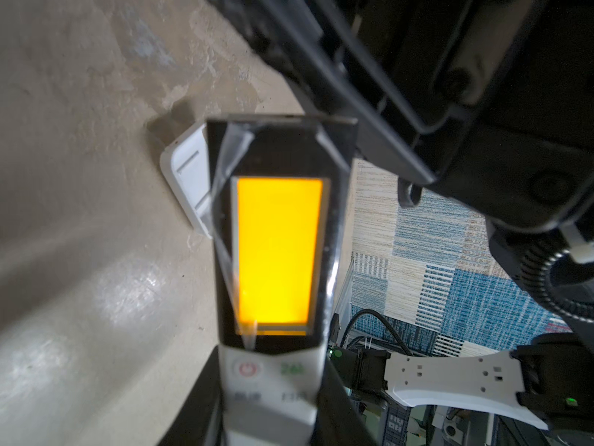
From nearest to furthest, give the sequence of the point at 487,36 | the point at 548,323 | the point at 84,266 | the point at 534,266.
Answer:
the point at 487,36
the point at 84,266
the point at 534,266
the point at 548,323

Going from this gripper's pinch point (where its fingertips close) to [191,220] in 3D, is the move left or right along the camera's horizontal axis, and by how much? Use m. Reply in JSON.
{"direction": "left", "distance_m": 0.048}

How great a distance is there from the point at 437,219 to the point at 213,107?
0.64 m

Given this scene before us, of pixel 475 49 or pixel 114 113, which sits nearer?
pixel 475 49

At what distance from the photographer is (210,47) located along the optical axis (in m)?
0.13

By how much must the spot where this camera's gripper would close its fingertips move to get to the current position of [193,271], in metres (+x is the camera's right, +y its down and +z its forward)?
(-0.051, -0.021, 0.050)

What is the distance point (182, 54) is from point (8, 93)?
7.5 cm

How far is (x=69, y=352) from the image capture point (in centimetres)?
8.8

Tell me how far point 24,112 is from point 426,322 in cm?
90.0

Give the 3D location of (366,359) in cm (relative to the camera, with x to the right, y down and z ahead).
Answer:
(12.3, 23.5, 48.7)

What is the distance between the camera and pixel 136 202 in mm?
105

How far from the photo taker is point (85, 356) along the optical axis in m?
0.09

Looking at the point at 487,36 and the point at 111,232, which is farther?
the point at 111,232

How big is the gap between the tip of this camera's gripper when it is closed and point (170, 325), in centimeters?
7.0

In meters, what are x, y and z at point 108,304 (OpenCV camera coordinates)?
(-0.082, 0.033, 0.099)

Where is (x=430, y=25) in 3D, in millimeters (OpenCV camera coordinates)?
(33, -46, 65)

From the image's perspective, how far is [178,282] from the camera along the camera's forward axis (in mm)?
135

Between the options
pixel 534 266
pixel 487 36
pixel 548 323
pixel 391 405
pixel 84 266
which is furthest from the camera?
pixel 548 323

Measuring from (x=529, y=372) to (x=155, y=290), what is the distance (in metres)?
0.42

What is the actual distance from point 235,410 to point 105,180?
90mm

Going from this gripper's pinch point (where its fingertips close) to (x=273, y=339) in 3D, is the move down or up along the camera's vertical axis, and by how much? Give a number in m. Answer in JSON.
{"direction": "up", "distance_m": 0.021}

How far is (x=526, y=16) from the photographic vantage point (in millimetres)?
61

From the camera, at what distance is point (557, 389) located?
1.004ft

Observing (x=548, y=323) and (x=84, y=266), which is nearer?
(x=84, y=266)

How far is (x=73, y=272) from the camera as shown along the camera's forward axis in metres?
0.09

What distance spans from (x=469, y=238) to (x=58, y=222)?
0.74m

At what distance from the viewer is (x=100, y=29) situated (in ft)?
0.27
